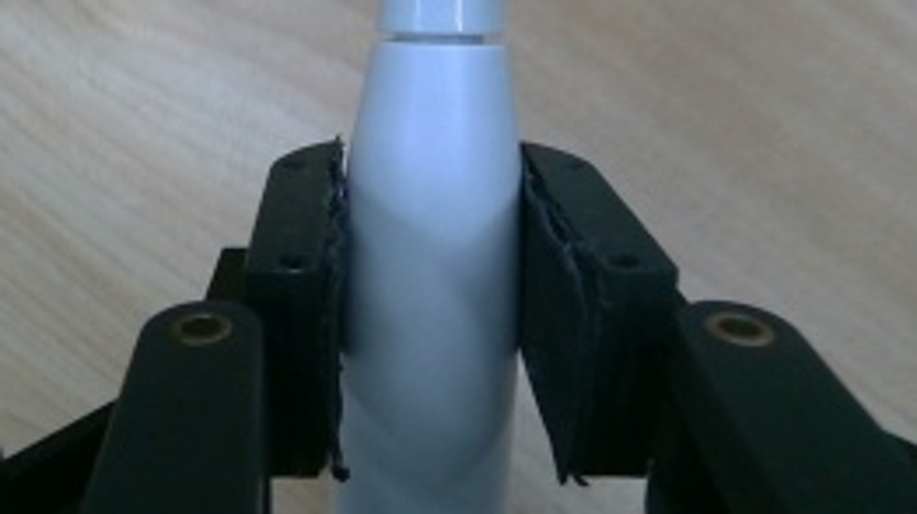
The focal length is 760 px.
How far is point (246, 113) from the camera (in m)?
0.178
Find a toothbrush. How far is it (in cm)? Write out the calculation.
Location: (432, 155)
Opposite edges: (352, 154), (519, 161)
Span in the image = sqrt((519 - 352)^2 + (161 - 154)^2) = 167 px
Physical span ≈ 2.0 cm
Depth = focal length * physical span / span in the image = 760 * 2.0 / 167 = 9.1 cm
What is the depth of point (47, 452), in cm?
6.4
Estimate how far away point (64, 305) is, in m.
0.166
